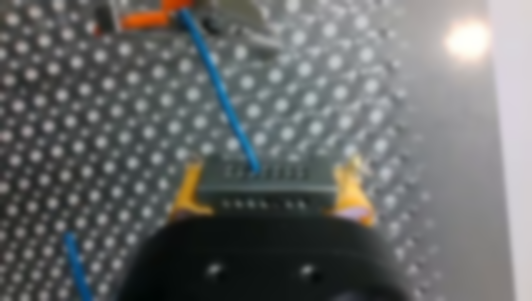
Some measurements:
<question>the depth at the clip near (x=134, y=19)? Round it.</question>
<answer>4 inches</answer>
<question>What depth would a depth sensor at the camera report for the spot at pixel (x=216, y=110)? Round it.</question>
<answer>11 inches</answer>
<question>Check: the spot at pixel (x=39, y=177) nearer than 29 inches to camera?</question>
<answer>Yes</answer>
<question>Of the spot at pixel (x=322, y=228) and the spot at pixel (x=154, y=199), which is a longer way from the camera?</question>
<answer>The spot at pixel (x=154, y=199)</answer>
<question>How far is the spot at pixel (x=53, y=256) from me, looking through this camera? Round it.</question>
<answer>13 inches</answer>
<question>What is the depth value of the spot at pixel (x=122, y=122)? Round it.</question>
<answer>11 inches</answer>
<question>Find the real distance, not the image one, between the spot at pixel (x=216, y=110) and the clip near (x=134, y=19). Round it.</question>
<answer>7 inches</answer>
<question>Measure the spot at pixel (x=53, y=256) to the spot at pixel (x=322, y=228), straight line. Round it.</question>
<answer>12 inches</answer>
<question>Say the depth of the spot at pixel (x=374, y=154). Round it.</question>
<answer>10 inches</answer>
